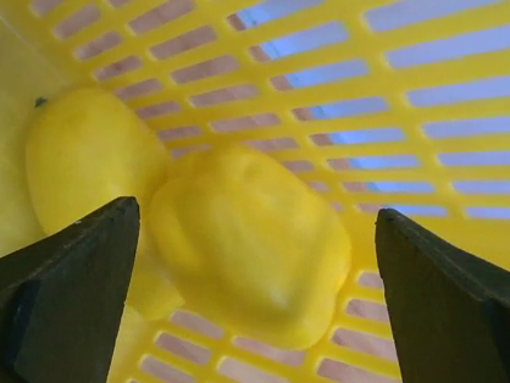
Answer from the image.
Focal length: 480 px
Operator: In this image, is the yellow pepper seen at column 254, row 249 less than 7 cm from the tips of the fingers?
Robot: yes
